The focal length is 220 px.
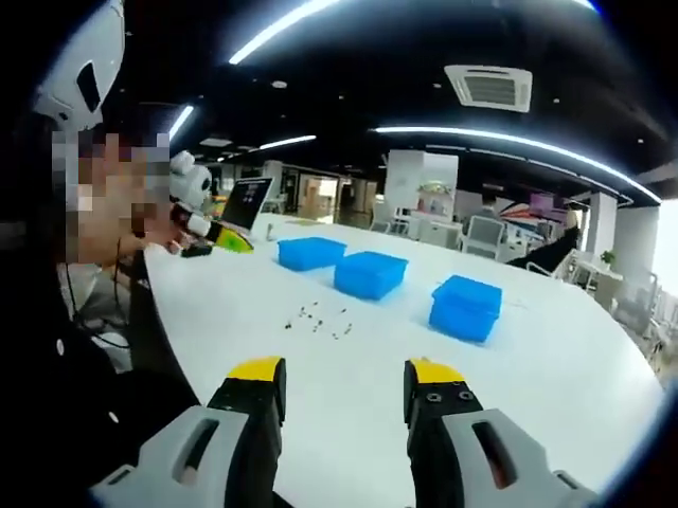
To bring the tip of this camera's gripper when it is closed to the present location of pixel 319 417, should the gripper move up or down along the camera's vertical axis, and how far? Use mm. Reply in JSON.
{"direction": "down", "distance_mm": 90}

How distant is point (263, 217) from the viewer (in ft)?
4.937

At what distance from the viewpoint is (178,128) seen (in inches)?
127.86

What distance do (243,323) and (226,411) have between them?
264 mm

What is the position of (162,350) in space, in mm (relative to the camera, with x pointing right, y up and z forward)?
(-223, -115, 189)

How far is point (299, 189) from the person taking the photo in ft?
14.876

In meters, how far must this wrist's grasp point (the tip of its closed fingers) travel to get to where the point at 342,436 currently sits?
0.100

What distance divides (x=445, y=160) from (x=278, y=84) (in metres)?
3.199

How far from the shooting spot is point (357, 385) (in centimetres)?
21.0

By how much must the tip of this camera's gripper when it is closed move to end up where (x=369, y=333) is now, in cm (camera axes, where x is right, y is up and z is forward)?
(2.6, -5.6, 18.3)

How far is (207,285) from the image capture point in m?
0.389

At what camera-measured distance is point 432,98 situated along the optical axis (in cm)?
225.2

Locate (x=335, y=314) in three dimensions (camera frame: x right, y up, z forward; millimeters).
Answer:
(-14, -94, 357)

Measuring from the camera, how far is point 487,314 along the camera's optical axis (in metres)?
0.284

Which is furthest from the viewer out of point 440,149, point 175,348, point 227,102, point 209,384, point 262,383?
point 440,149

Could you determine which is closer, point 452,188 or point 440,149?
point 452,188

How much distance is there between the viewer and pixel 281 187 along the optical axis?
180.06 inches

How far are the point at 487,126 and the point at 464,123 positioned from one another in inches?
15.31

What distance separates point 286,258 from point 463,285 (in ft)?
1.411

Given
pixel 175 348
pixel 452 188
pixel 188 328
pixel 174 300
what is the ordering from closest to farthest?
pixel 175 348, pixel 188 328, pixel 174 300, pixel 452 188

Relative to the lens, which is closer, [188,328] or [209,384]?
[209,384]

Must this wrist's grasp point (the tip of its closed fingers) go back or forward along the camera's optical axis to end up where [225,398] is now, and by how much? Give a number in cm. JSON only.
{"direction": "back", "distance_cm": 6.5}

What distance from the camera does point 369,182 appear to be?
4.360 m

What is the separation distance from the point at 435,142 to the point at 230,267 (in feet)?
16.119

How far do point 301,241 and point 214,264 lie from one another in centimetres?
26.0

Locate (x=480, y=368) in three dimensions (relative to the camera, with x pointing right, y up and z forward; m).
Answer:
(0.185, -0.151, 0.234)
